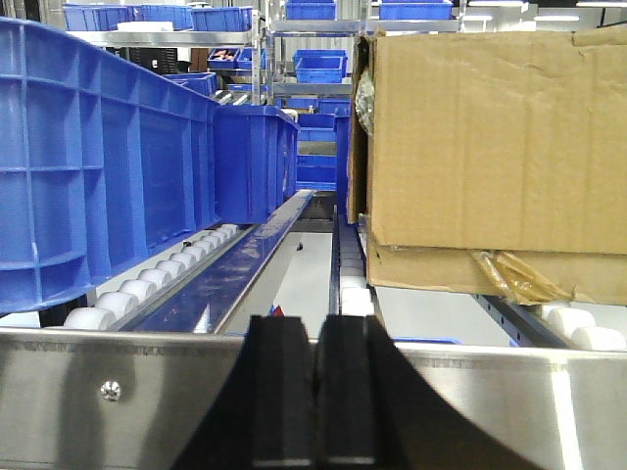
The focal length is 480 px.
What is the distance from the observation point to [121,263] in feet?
1.22

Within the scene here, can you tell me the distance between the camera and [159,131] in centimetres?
45.8

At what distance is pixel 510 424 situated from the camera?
192 mm

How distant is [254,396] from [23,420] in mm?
161

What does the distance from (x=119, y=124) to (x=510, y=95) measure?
0.29m

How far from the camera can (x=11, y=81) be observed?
0.26 meters

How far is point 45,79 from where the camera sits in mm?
275

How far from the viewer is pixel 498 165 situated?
349mm

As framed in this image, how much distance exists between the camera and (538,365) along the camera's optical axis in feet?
0.65

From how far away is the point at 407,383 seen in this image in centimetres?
8.6

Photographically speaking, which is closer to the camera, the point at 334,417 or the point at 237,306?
the point at 334,417

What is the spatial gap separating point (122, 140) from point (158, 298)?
13.2cm

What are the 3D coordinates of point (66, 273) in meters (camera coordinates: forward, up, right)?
(0.297, -0.032, -0.152)

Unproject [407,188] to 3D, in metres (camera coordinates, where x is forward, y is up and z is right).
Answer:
(0.357, 0.024, 0.070)

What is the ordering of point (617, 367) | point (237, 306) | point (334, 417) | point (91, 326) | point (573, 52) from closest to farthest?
point (334, 417), point (617, 367), point (91, 326), point (237, 306), point (573, 52)

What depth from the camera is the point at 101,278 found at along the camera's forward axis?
32.7 centimetres

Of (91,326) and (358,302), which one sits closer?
(91,326)

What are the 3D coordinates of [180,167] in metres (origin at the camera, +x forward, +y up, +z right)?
(0.526, 0.058, -0.145)

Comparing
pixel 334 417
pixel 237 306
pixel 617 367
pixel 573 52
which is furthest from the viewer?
pixel 573 52

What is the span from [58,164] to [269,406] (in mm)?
264

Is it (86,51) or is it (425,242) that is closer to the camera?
(86,51)

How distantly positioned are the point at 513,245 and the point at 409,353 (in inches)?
6.75

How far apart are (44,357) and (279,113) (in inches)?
23.55
